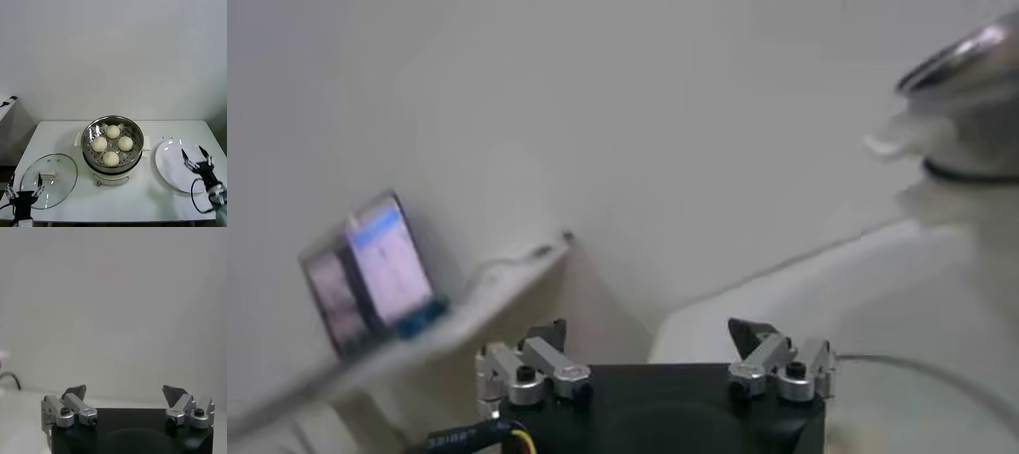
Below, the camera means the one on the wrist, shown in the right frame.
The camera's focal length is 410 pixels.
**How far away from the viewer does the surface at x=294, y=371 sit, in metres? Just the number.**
1.165

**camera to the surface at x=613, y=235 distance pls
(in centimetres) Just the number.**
76.1

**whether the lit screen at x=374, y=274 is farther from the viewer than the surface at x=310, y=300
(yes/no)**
no

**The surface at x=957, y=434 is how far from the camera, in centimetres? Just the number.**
27.9

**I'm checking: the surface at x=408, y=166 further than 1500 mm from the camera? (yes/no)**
no

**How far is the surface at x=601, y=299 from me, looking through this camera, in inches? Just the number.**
31.7

